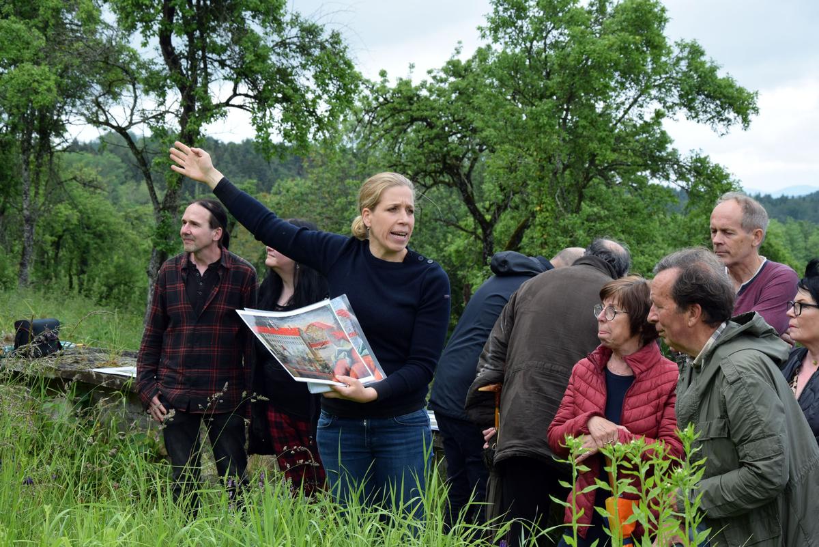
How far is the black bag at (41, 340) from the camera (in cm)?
514.5
